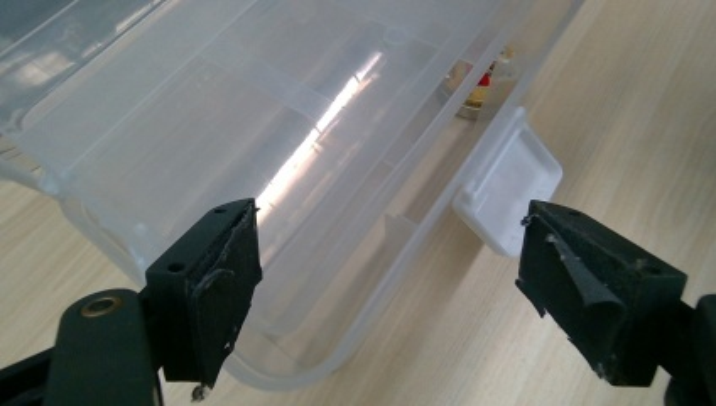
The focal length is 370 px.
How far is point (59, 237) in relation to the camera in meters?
0.30

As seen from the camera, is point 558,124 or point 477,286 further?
point 558,124

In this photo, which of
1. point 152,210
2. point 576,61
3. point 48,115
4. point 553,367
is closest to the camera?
point 553,367

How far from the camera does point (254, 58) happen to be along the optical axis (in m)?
0.31

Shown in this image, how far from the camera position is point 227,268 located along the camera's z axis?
8.0 cm

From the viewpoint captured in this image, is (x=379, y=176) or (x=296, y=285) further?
(x=379, y=176)

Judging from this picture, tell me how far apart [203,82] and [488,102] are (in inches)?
9.68

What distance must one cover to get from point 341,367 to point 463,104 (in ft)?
0.77

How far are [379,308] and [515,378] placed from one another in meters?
0.10

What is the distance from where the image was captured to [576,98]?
0.32 metres

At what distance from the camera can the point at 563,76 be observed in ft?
1.10

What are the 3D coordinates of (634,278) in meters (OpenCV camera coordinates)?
(0.049, 0.013, 0.064)

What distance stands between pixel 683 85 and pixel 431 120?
228mm

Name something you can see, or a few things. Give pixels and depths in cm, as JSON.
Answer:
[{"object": "white latch", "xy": [509, 180], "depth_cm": 21.0}]

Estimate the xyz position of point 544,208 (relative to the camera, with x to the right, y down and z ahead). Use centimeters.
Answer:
(4.6, 0.1, 8.9)

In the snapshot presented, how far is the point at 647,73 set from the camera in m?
0.33

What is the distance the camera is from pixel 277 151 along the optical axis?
0.921 feet

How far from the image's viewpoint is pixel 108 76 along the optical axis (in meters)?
0.30
